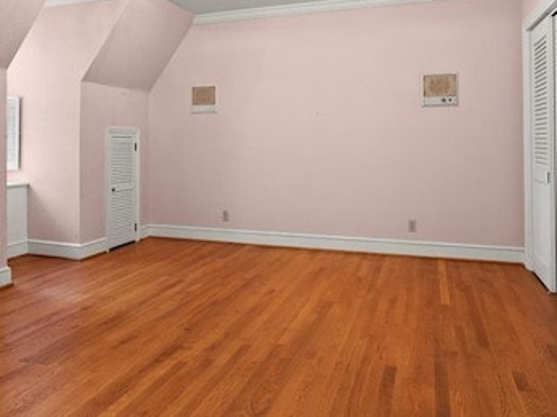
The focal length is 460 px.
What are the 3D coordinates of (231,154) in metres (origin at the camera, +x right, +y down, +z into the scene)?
(-0.61, -0.70, 5.85)

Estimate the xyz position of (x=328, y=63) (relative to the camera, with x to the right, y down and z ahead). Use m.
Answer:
(0.58, -1.73, 5.34)

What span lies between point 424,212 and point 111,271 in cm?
338

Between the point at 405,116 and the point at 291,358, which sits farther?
the point at 405,116

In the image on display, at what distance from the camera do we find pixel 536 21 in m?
4.10

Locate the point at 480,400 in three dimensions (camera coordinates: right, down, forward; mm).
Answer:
(967, 909, 2401)

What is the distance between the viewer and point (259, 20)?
5.54 m

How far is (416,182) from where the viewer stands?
17.1 feet

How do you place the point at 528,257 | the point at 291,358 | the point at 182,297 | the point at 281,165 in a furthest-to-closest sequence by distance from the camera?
1. the point at 281,165
2. the point at 528,257
3. the point at 182,297
4. the point at 291,358

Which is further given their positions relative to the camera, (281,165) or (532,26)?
(281,165)

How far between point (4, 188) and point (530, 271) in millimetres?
5005

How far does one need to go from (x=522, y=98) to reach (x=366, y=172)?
173 cm

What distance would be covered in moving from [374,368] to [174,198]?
407cm

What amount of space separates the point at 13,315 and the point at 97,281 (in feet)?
2.98

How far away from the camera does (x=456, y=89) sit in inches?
196

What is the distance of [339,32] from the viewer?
17.3 feet

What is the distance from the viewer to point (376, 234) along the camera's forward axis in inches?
213

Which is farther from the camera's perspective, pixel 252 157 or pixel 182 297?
pixel 252 157

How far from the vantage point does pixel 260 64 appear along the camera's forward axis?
5.59 meters

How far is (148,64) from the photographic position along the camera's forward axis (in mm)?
5606

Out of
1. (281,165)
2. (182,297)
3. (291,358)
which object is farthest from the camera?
(281,165)

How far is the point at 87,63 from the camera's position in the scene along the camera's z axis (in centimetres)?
475

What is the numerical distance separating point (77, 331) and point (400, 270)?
3.04 metres
